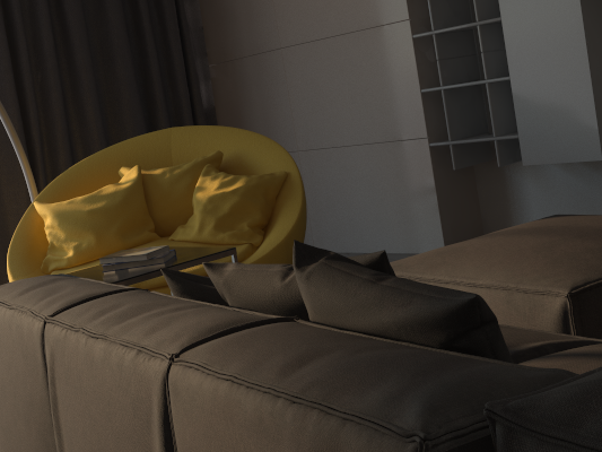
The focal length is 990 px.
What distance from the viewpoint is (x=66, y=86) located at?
667cm

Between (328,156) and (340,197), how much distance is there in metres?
0.28

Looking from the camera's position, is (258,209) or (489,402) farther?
(258,209)

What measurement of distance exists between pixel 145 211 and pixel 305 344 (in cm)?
354

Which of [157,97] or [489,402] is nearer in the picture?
[489,402]

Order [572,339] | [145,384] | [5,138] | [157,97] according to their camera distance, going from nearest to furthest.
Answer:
[145,384] → [572,339] → [5,138] → [157,97]

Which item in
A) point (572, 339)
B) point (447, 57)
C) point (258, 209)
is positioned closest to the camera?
point (572, 339)

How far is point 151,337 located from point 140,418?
153 mm

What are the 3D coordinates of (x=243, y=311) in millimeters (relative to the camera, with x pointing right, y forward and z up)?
(-117, 2036, -173)

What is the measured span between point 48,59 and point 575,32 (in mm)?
3387

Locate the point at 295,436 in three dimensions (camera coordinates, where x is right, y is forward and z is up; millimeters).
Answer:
(-8, 1366, -285)

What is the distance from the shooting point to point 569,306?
2.88 metres

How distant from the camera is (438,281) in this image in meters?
3.38

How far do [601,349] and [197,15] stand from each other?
573 cm

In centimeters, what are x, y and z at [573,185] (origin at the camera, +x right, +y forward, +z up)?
(154, 559, 23)

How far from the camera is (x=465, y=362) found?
4.46ft

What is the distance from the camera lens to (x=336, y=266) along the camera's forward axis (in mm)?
1772

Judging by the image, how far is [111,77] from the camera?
6874 millimetres

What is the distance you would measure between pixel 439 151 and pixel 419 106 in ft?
0.99

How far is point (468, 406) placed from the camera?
3.94 ft

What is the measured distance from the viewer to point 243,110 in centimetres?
718

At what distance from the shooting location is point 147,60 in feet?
23.1

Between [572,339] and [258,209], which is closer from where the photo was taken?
[572,339]
